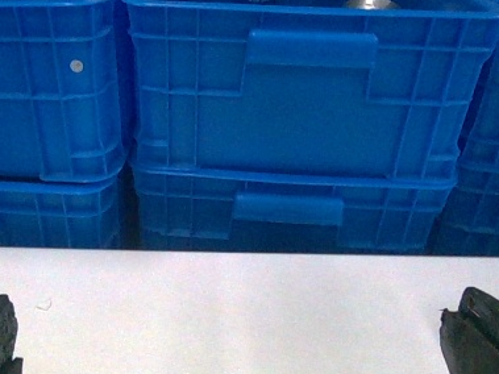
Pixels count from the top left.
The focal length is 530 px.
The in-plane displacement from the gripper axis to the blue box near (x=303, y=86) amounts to 3.6 in to the right and 3.6 in down.
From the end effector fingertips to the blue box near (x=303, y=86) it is 15.0 in.
